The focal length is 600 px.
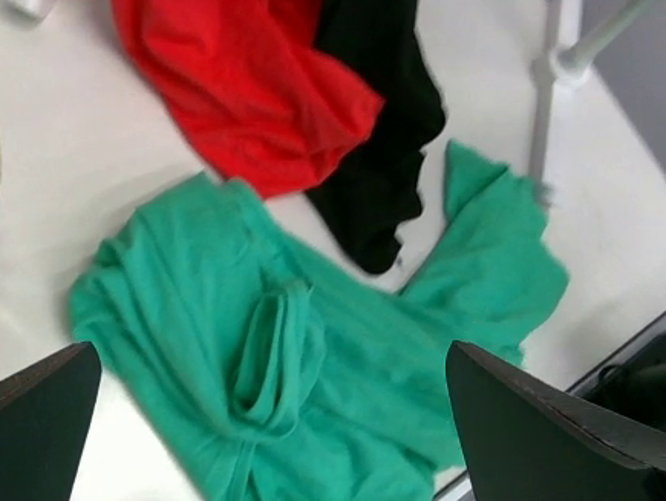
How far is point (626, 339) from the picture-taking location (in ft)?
2.03

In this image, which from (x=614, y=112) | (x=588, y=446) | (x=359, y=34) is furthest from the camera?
(x=614, y=112)

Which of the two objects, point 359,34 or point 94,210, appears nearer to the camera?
point 94,210

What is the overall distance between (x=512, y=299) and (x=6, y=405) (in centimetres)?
48.8

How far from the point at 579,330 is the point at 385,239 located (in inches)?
8.90

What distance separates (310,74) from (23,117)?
220mm

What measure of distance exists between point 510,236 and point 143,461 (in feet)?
1.21

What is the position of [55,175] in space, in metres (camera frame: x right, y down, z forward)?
(-0.206, -0.056, 0.432)

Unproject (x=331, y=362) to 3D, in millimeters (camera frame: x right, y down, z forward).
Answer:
(-2, 82, 438)

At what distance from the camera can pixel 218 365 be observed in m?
0.39

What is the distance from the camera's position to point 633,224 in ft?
2.25

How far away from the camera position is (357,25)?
0.47m

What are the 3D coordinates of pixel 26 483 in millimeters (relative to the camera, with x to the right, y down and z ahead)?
(-55, 42, 101)

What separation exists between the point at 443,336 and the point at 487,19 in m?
0.42

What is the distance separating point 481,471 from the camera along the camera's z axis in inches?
4.99

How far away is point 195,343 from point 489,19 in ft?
1.76

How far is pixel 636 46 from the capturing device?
2.551ft

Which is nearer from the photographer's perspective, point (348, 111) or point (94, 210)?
point (94, 210)

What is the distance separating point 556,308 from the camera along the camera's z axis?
593mm

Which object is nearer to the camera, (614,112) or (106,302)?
(106,302)

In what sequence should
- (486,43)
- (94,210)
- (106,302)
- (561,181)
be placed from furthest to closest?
1. (486,43)
2. (561,181)
3. (94,210)
4. (106,302)

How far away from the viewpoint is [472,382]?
133 mm

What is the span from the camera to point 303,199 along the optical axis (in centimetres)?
51.6
